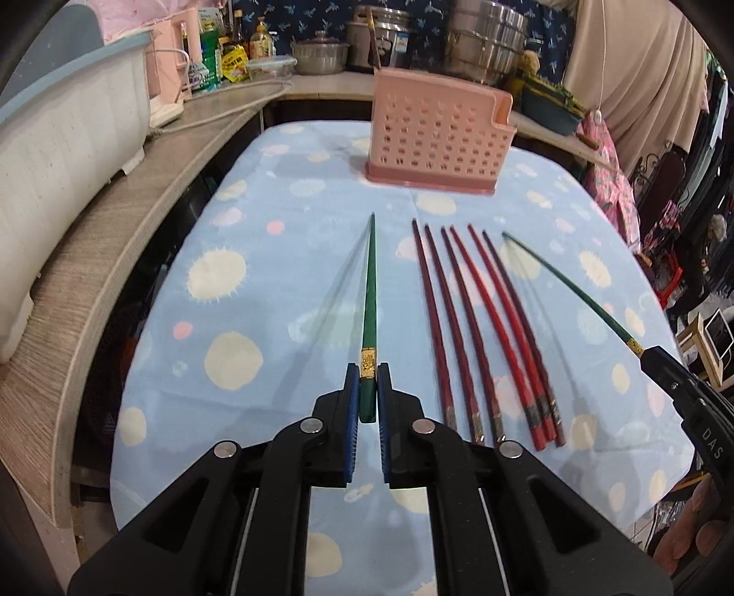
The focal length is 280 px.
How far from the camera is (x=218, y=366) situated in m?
0.188

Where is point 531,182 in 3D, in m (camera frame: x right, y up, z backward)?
(0.288, 0.202, -0.409)

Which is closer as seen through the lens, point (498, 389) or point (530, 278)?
point (498, 389)

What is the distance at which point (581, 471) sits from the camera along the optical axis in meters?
0.150

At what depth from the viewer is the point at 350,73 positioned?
0.712 meters

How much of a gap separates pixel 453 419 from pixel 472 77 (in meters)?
0.944

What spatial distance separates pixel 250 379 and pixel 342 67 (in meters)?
0.949

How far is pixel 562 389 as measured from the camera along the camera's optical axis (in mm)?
196

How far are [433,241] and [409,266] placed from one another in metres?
0.045

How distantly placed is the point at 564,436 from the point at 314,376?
0.211 m

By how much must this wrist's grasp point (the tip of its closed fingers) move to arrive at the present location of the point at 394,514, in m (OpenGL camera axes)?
(0.017, -0.104, -0.009)

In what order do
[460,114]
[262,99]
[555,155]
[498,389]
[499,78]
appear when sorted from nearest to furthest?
1. [498,389]
2. [460,114]
3. [262,99]
4. [499,78]
5. [555,155]

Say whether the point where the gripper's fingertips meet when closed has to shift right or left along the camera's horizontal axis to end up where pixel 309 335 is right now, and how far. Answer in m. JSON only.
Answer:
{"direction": "left", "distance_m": 0.044}

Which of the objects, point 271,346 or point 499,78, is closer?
point 271,346

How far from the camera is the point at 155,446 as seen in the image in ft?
0.464

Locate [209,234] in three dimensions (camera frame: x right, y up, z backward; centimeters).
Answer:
(-17.3, 6.8, -26.7)

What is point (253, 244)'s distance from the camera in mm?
263

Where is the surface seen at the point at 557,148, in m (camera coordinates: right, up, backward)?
(0.629, 0.494, -0.686)

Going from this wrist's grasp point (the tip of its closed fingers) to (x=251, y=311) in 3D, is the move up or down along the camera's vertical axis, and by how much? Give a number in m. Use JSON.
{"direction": "up", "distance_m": 0.023}

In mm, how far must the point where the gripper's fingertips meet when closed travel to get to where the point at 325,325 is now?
95

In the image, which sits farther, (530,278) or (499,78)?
(499,78)

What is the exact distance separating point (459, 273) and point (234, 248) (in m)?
0.223

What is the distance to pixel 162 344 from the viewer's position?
0.624 ft

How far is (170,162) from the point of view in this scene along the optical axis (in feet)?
0.818

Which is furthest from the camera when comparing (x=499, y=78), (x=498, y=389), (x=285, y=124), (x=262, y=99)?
(x=499, y=78)

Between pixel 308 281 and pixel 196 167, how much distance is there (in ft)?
0.651

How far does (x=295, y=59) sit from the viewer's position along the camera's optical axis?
57.3 cm
